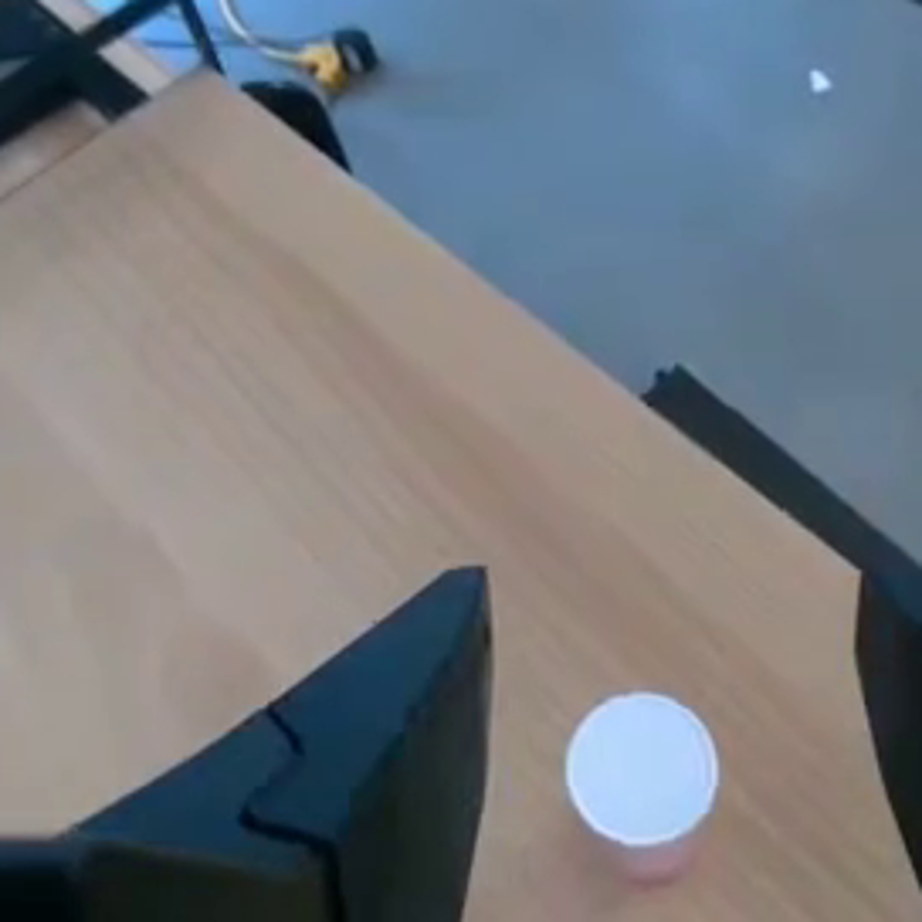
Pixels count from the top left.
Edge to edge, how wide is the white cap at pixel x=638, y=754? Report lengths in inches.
Approximately 1.0 in
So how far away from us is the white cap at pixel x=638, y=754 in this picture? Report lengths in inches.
Approximately 7.5 in
